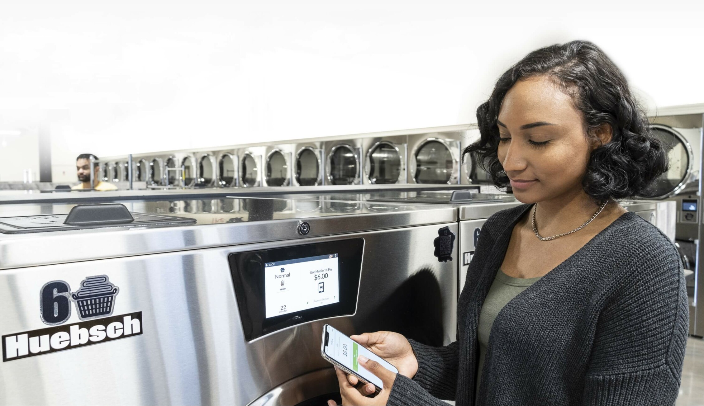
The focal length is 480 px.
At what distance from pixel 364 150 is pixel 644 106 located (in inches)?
173

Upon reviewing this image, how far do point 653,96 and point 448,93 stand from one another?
5.57 feet

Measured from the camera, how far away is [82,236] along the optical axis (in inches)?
21.0

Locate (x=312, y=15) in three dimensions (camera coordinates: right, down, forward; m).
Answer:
(-0.34, -1.61, 4.10)

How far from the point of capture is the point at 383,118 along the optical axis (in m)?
5.24

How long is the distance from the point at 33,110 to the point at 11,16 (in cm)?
70

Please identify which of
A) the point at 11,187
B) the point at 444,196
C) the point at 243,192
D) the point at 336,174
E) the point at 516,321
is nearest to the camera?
the point at 516,321

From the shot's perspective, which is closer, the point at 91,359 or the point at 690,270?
the point at 91,359

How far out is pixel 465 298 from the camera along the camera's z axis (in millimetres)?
880

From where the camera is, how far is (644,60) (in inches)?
146

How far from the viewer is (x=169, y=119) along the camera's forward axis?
8039 millimetres

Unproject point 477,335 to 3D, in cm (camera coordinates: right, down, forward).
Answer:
(22, 23, 84)

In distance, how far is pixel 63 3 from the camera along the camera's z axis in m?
2.11

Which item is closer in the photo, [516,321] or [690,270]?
[516,321]

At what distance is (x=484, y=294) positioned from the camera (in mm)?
842

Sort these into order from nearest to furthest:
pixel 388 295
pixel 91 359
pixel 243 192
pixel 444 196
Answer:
pixel 91 359 → pixel 388 295 → pixel 444 196 → pixel 243 192

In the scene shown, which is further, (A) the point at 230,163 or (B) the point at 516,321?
(A) the point at 230,163

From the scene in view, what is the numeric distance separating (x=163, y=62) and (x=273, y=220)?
2.68 metres

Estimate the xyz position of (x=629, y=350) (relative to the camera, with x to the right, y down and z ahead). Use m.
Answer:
(0.36, 0.19, 0.62)

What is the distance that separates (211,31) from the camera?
312 cm

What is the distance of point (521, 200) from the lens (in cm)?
77

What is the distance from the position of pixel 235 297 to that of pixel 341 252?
207 mm

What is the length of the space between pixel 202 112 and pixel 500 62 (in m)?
4.92
